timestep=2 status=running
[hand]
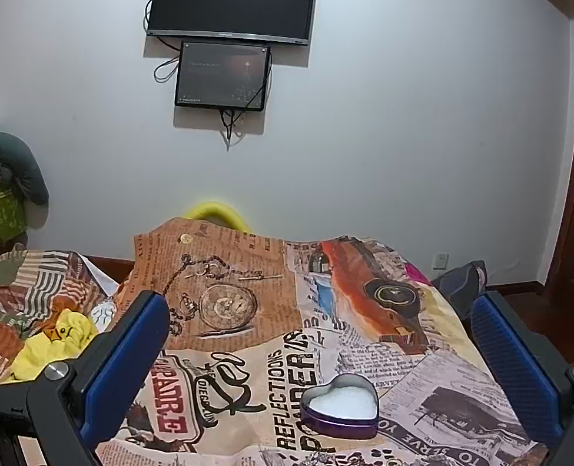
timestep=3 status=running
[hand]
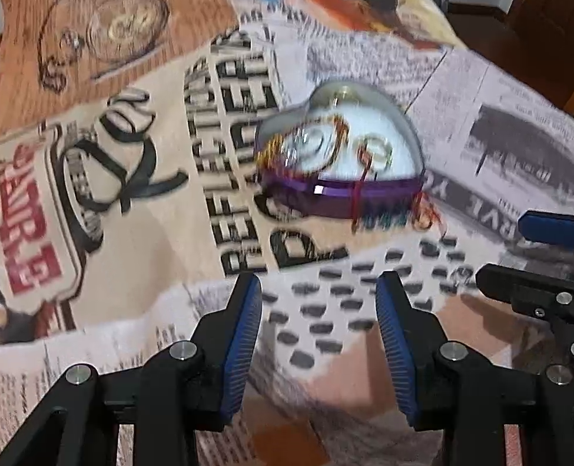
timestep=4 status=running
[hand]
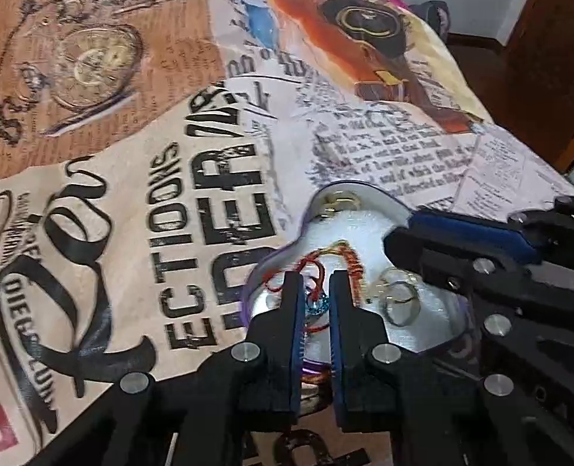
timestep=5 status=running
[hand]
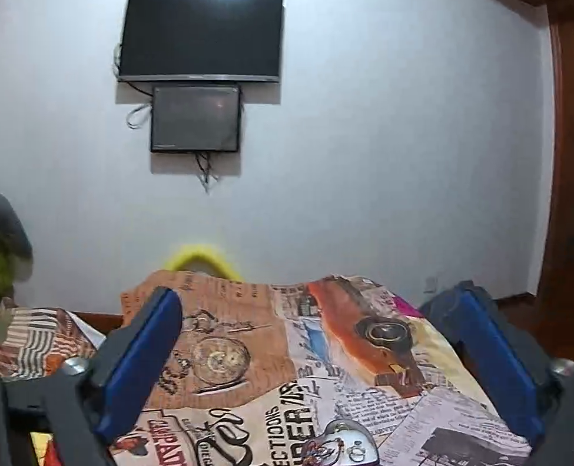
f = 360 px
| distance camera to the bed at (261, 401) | 0.6 meters. |
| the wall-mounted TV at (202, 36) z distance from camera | 1.4 meters. |
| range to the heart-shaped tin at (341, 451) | 0.4 meters. |
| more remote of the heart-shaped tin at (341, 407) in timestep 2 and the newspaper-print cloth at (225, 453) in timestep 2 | The heart-shaped tin. |
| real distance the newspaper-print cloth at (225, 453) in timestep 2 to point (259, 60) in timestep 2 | 1.4 meters. |
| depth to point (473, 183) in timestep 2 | 1.8 meters. |
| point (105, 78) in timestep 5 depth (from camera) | 1.4 meters. |
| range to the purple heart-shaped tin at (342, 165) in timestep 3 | 0.2 meters. |
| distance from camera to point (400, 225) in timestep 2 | 1.8 meters. |
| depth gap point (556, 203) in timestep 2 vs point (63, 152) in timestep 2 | 0.4 meters. |
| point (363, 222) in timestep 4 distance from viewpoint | 0.2 meters. |
